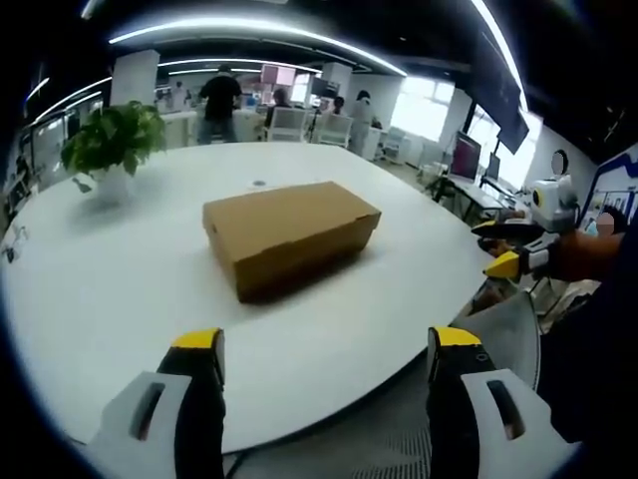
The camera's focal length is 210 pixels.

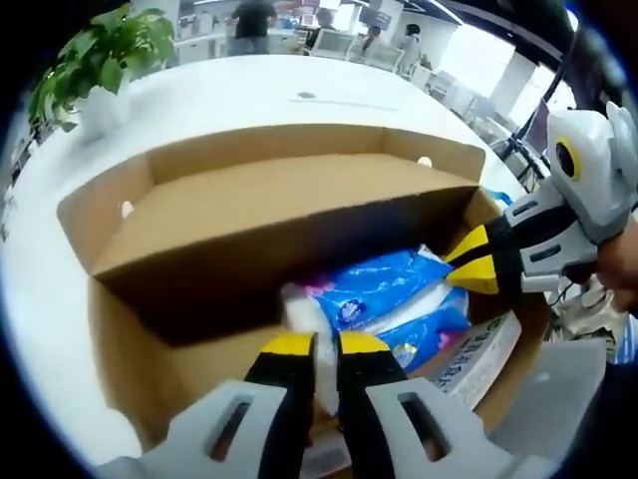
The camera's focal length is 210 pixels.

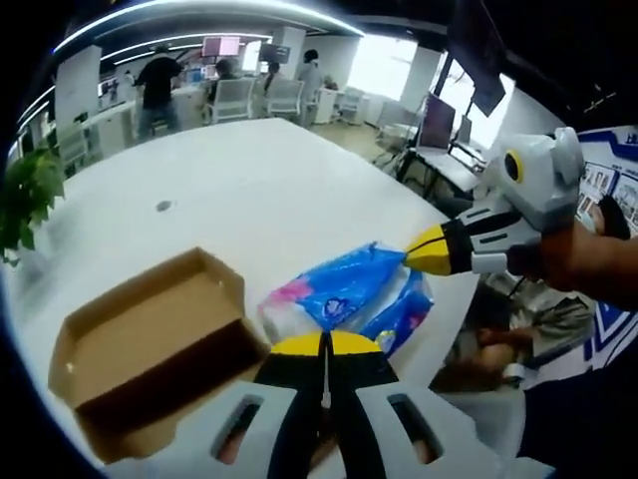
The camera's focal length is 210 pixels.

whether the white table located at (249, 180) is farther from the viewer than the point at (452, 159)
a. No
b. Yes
a
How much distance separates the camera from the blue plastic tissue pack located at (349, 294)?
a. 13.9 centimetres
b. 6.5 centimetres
a
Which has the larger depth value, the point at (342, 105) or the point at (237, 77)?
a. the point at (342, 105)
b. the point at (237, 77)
a
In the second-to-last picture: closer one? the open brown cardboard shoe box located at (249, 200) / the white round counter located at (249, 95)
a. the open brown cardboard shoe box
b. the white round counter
a
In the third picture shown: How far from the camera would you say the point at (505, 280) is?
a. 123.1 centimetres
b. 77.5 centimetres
b
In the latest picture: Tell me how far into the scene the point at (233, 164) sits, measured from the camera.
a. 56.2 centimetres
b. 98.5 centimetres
a
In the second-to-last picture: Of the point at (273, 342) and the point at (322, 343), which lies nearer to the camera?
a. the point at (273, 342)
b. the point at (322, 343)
a
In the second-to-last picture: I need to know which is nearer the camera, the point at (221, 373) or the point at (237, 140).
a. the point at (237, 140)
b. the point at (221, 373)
b
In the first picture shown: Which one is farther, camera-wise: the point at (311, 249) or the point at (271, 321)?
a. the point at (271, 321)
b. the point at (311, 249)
b
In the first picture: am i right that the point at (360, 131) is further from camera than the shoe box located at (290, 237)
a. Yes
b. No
a
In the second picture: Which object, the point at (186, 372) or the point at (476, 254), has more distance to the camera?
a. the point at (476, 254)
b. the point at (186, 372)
a
